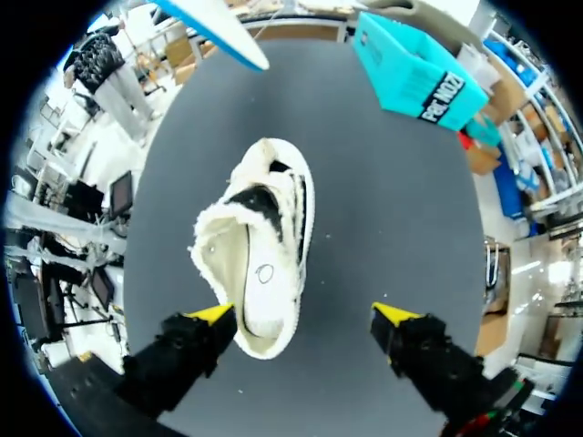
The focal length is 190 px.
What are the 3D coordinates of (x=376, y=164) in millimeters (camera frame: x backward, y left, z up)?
(-271, -115, 108)

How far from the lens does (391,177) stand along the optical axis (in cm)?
26.8

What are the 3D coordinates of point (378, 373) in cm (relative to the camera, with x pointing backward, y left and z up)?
(-21.1, -11.1, -21.0)

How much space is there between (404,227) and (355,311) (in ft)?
0.459

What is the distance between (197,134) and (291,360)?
400 mm

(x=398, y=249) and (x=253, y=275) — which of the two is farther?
(x=398, y=249)

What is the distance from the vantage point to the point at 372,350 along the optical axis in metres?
0.219

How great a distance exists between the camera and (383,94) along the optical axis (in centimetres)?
27.8

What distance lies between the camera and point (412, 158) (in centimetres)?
27.7

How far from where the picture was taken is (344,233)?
0.248m

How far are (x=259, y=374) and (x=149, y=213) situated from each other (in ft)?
1.016

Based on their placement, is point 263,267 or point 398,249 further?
point 398,249

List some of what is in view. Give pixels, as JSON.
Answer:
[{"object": "teal shoebox", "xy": [414, 73]}]

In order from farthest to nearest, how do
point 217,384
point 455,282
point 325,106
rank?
point 325,106 → point 455,282 → point 217,384

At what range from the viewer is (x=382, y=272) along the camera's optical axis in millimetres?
240

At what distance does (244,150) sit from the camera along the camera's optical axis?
27.0cm

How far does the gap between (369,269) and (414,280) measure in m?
0.078

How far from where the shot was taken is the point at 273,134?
27.7cm
